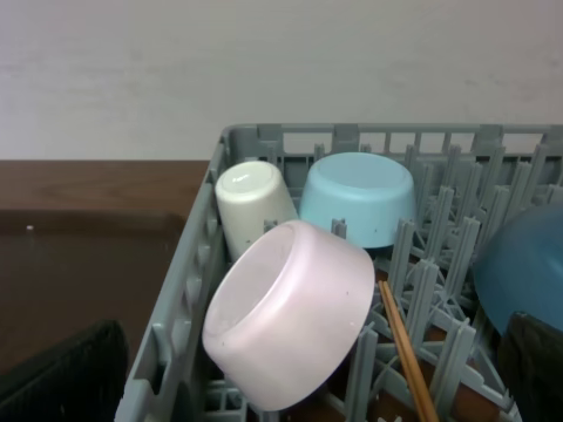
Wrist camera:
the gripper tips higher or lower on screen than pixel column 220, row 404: higher
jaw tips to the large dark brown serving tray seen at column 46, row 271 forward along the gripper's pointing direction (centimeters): 23.8
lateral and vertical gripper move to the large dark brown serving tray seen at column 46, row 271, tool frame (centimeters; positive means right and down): -25.8, 13.8
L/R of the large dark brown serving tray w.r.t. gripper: left
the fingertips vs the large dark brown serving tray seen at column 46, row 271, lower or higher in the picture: lower
